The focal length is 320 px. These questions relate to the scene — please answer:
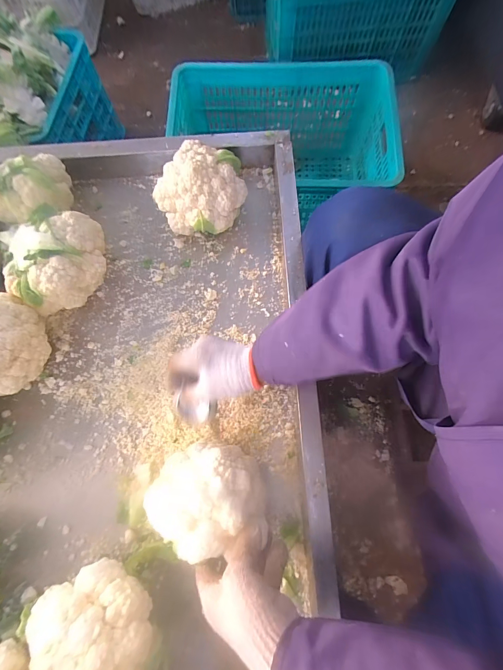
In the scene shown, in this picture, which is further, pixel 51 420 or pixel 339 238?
pixel 51 420

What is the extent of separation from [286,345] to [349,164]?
2.837 feet

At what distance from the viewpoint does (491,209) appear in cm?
20.3

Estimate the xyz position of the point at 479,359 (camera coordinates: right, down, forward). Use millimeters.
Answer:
(137, 15, 190)

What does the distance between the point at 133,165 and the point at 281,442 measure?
22.25 inches

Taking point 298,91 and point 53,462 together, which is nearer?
point 53,462

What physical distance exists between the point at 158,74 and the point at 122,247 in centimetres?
82.4

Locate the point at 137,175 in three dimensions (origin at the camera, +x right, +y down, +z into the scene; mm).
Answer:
(-219, -309, 612)

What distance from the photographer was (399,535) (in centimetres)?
74.5

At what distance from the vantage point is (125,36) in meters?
1.083

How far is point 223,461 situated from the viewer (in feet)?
1.298

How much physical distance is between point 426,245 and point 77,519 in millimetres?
612

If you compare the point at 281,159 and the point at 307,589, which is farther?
the point at 281,159

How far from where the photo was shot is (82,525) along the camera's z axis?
492mm

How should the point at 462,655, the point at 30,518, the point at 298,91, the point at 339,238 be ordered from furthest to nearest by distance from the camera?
the point at 298,91 > the point at 30,518 > the point at 339,238 > the point at 462,655

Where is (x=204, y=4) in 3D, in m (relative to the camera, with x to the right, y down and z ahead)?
(-0.151, -1.071, 1.028)

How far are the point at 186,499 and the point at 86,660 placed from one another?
19.1 cm

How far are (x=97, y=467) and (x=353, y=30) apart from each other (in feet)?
5.135

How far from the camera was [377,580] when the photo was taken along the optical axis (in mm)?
720

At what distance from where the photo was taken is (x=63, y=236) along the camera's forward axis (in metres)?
0.471

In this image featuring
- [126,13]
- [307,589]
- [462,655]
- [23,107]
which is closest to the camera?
[462,655]

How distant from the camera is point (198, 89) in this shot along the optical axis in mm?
763

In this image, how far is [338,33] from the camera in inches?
44.05
